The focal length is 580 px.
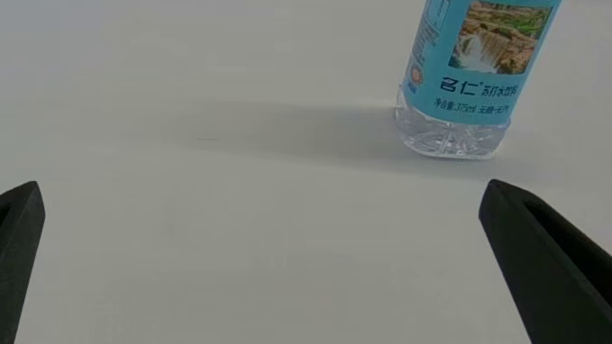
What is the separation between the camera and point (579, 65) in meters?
0.49

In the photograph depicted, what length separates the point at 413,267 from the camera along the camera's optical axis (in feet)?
0.88

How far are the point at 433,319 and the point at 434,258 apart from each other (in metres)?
0.04

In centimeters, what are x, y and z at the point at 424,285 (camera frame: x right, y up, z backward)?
(5.0, -5.0, -25.8)

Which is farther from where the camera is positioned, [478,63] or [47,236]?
[478,63]

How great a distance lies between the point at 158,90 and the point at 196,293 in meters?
0.17

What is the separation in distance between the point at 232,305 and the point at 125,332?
0.04m

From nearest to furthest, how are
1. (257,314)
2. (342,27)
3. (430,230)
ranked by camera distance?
(257,314)
(430,230)
(342,27)

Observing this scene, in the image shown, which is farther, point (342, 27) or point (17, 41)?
point (342, 27)

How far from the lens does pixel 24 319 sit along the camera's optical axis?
0.21m

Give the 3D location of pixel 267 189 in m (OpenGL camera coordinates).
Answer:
(-0.021, -0.009, -0.297)

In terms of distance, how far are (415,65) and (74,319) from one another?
0.732ft

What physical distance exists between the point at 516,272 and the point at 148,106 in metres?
0.27

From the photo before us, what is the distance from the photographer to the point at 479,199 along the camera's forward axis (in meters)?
0.32

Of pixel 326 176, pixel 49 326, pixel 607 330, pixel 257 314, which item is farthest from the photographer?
pixel 326 176

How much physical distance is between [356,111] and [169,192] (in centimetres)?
14.5

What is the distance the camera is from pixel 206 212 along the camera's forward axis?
0.902 ft

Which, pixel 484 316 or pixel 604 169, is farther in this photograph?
pixel 604 169

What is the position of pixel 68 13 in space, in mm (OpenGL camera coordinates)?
(-186, 124, -444)

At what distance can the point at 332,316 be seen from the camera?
0.23 m

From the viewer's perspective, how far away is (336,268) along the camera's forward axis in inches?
10.14

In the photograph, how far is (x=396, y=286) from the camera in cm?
25.4

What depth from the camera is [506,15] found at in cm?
29.8
